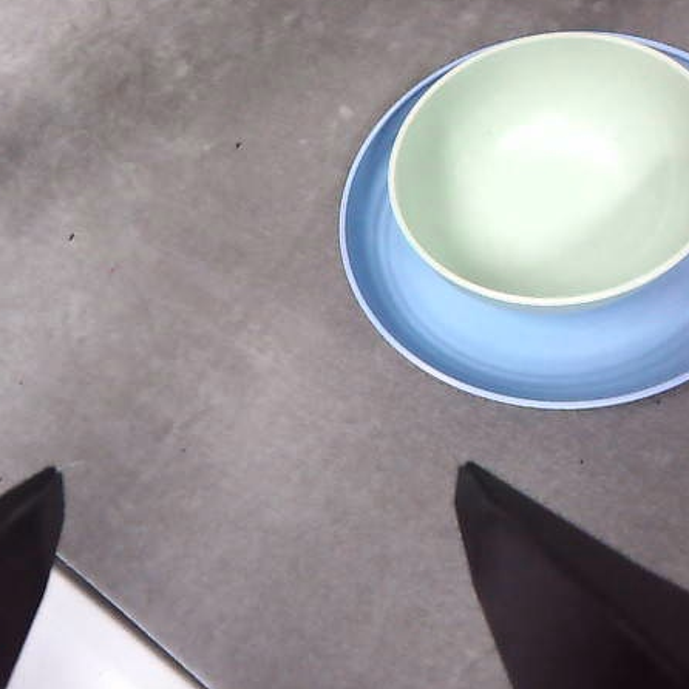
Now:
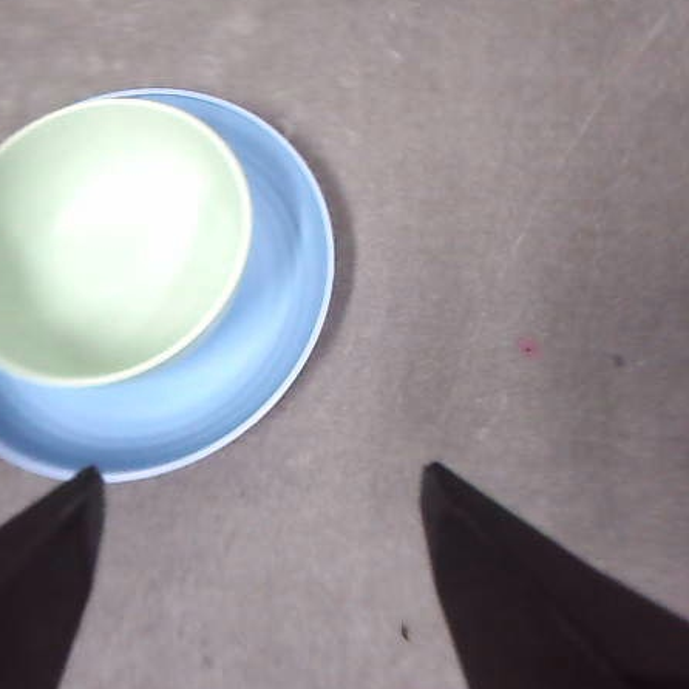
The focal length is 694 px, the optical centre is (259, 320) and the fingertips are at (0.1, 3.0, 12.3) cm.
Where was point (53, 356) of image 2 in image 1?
[452, 259]
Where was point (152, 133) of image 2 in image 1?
[630, 77]
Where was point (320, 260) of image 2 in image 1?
out of view
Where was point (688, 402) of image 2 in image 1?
out of view
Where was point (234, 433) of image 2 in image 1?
[596, 402]
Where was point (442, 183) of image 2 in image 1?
out of view
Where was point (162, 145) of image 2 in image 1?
[635, 95]
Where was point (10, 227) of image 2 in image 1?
[451, 134]
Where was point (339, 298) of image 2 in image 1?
out of view
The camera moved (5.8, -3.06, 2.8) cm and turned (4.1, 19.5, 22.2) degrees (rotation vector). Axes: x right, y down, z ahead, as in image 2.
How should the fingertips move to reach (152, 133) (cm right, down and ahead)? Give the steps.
Match in image 1: (630, 77)
Lens distortion: small
Without the rotation = (630, 77) rotated by (-4.1, -19.5, -22.2) degrees = (271, 84)
Parallax in x = 271 − 152 = 119 px
Pixels from centre = 271 − 259 = 12 px
Depth = (focal length × move right − pixels from centre × move ahead) / parallax = (694 × 5.8 − 12 × 2.8) / 119 = (4025.2 − 33.6) / 119 = 3991.6 / 119 = 33.5 cm
Right of the camera = (x − centre x) × depth / focal length = (152 − 259) × 33.5 / 694 = -5.2 cm
Down from the camera = (y − centre y) × depth / focal length = (133 − 320) × 33.5 / 694 = -9.0 cm
From the fingertips = (right, down, depth) − fingertips = (-5.2, -9.0, 33.5) − (0.1, 3.0, 12.3) = (-5.3, -12.0, 21.2) cm
Would closing now pinch that exact spot? no
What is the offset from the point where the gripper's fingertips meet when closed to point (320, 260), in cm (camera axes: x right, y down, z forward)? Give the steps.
Match in image 1: out of view, so can't triangulate
Depth by eye ≈ 32.7 cm
Right of the camera = (x − centre x) × depth / focal length = (320 − 259) × 32.7 / 694 = 2.9 cm
Down from the camera = (y − centre y) × depth / focal length = (260 − 320) × 32.7 / 694 = -2.8 cm
From the fingertips = (right, down, depth) − fingertips = (2.9, -2.8, 32.7) − (0.1, 3.0, 12.3) = (2.8, -5.8, 20.4) cm
Would closing now pinch that exact spot? no
